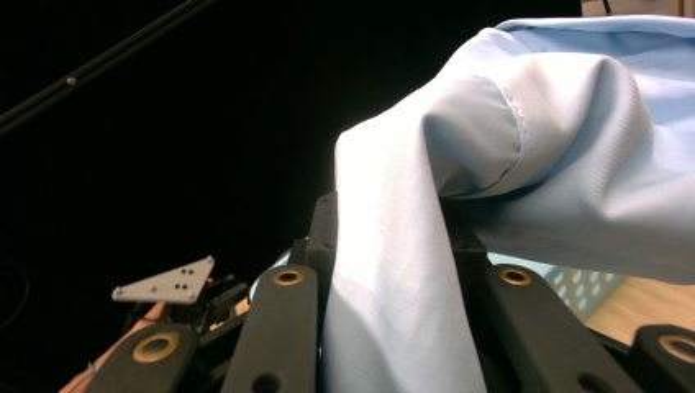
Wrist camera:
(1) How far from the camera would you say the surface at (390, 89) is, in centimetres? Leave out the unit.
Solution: 119.0
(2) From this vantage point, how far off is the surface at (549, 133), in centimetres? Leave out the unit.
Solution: 8.4
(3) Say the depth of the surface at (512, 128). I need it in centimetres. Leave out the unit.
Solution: 8.5
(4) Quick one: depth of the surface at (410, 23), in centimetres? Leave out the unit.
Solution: 113.5
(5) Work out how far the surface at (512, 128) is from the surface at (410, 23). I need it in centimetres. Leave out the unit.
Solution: 119.1
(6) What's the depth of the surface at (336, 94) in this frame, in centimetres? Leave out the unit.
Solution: 113.4
